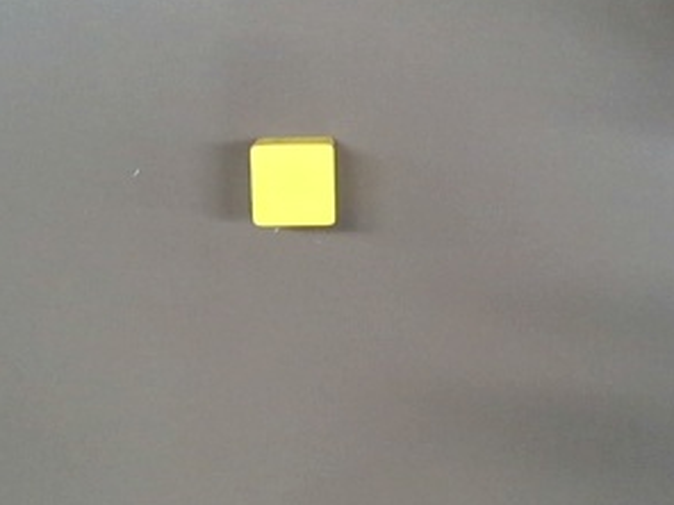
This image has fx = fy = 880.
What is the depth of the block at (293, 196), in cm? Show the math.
Real span ≈ 5.4 cm
Edge pixels: (293, 137), (293, 228)
Apparent span = 228 - 137 = 91 px
Depth = focal length · real span / apparent span = 880 · 5.4 / 91 = 52.2 cm
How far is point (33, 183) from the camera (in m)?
0.577
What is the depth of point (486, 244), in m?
0.580
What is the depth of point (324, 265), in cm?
58.5
